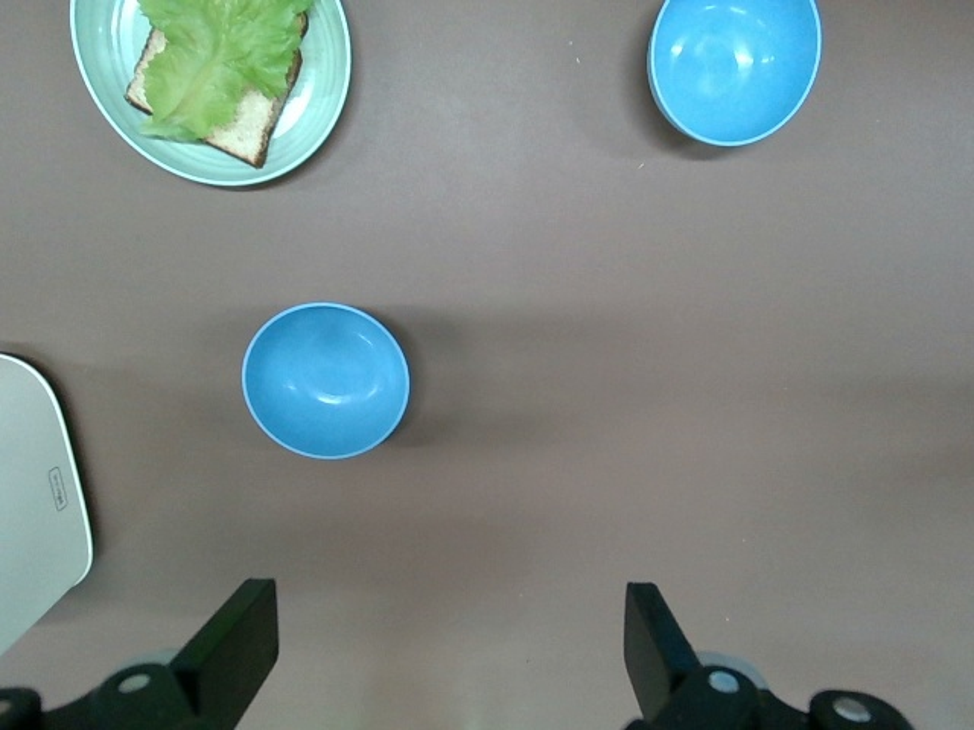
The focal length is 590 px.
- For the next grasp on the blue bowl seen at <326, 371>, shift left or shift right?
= left
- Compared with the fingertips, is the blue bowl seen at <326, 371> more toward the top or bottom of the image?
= top
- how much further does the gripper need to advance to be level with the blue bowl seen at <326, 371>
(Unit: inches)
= 14.4
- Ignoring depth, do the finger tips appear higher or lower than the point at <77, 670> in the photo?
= higher
